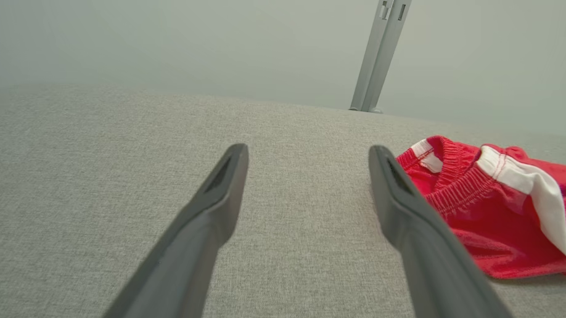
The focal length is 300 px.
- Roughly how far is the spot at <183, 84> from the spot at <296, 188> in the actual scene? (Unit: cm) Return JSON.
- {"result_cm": 55.3}
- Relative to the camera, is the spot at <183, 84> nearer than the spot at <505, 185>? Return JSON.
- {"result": false}
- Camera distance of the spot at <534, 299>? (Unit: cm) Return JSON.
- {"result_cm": 22.0}
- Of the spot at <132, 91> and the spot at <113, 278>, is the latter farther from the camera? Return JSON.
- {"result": false}
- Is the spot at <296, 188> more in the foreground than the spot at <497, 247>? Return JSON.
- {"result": false}
